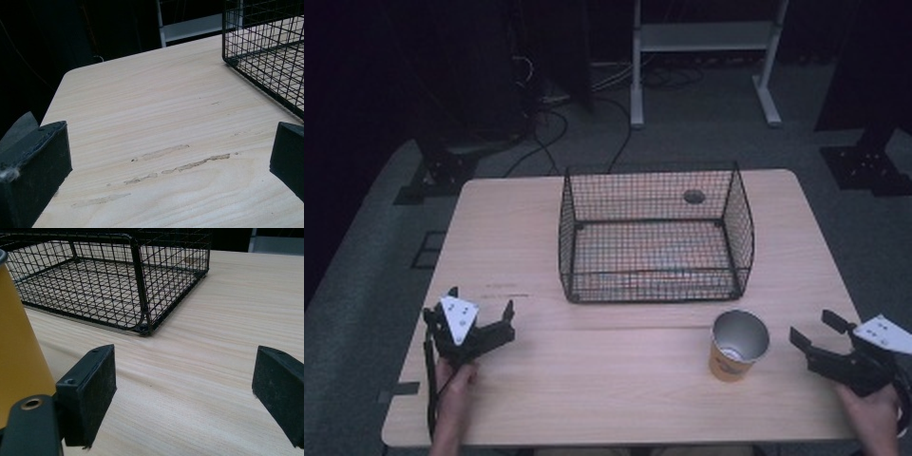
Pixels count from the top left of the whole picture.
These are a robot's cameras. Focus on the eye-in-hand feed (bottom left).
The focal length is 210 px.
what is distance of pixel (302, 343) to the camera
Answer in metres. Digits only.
0.197
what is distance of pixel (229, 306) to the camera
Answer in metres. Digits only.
0.267
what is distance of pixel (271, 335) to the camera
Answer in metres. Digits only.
0.211
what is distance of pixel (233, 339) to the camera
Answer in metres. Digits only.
0.213
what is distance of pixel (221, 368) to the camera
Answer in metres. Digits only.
0.184
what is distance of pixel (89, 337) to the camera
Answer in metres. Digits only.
0.242
